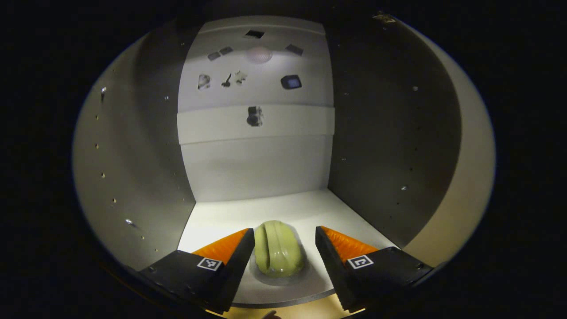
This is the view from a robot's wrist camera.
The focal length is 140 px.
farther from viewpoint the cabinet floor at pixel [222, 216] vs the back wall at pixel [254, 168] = back wall
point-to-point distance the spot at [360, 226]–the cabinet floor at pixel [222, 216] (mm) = 274
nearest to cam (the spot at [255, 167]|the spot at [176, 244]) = spot at [176, 244]
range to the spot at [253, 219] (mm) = 250
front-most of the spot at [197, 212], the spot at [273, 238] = spot at [273, 238]
